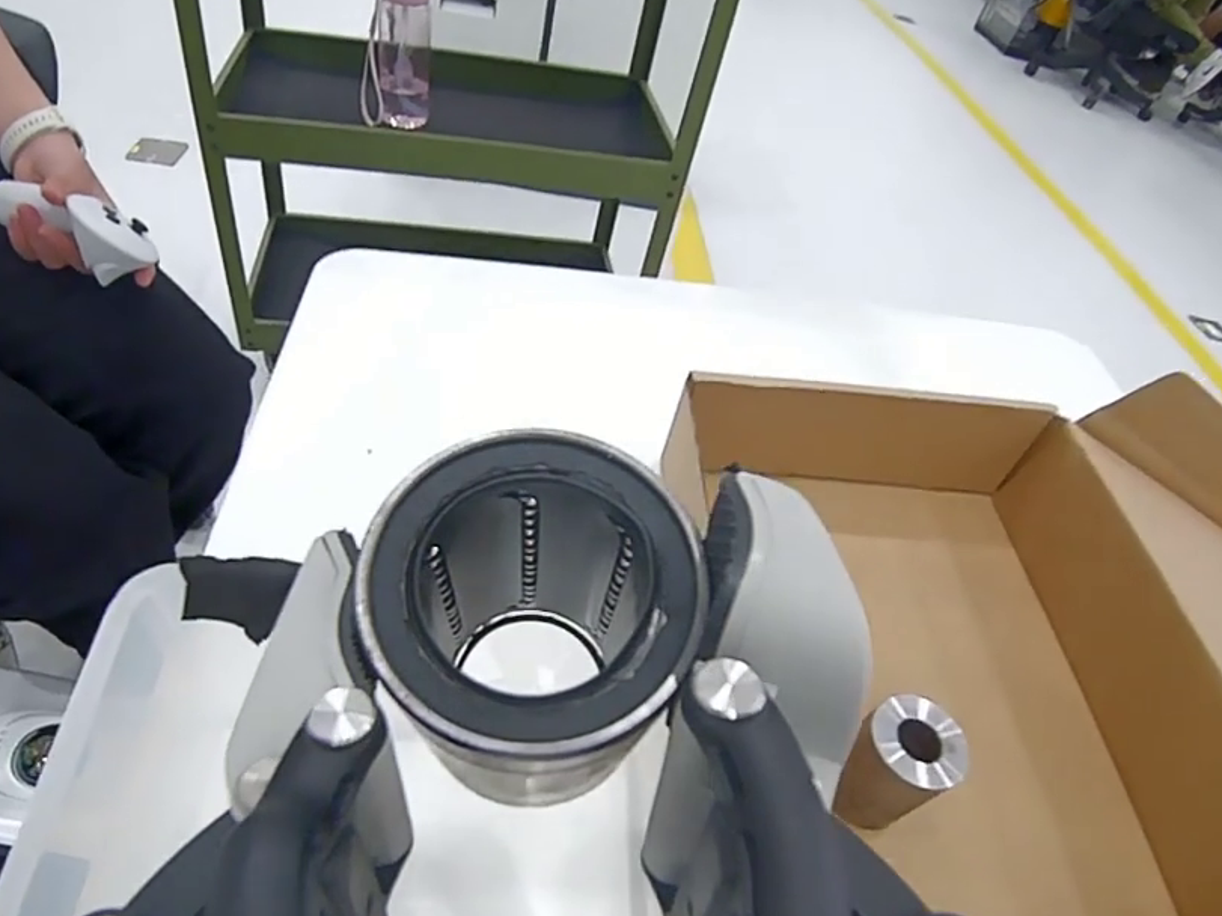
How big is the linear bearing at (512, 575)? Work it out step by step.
True size ~ 5.3 cm
Endpoints: (422, 467), (642, 731)
Size in the image = sqrt((642 - 422)**2 + (731 - 467)**2) = 344 px
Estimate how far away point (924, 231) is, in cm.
190.2
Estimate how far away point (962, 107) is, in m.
2.576
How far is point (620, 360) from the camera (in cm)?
46.9
